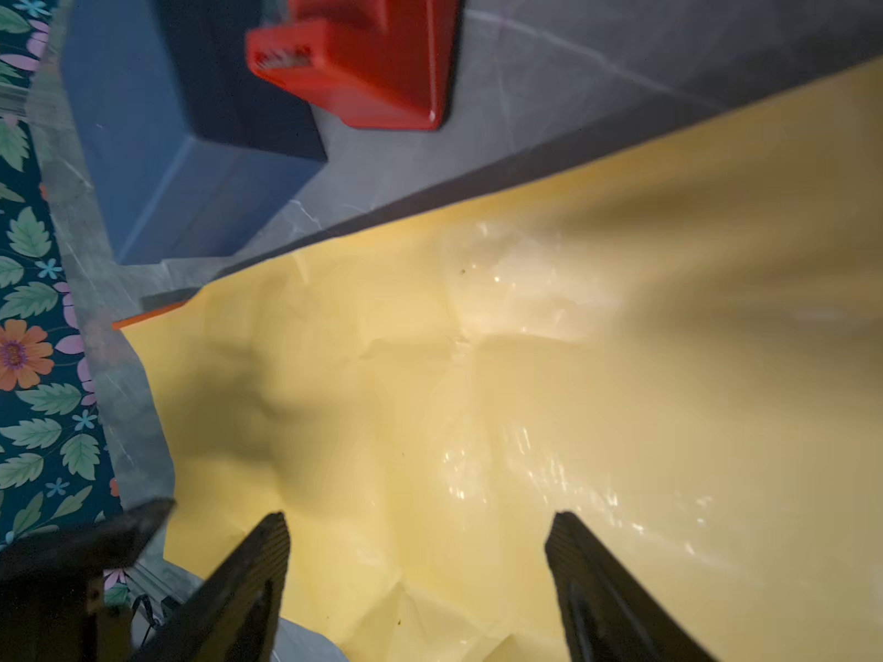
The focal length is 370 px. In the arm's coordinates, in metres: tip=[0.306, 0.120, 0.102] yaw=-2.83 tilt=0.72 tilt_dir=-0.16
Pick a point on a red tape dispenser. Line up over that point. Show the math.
Red tape dispenser: at (361, 56)
Spot straight below the gripper: (535, 415)
Offset right in the image: about -0.047 m
Offset up in the image: about 0.128 m
Image right, in the arm's axes = (cos(yaw), sin(yaw)) = (cos(-2.83), sin(-2.83)) = (-0.952, -0.307)
Image up, in the arm's axes = (-sin(yaw), cos(yaw)) = (0.307, -0.952)
Move = offset right * image right + offset up * image up = -0.047 * (-0.952, -0.307) + 0.128 * (0.307, -0.952) = (0.084, -0.107) m
New position = tip + move = (0.306, 0.120) + (0.084, -0.107) = (0.390, 0.013) m
Distance to move = sqrt(0.084^2 + (-0.107)^2) = 0.136 m
Lined up before the move (within 0.02 m)? 0.136 >= 0.02, so no
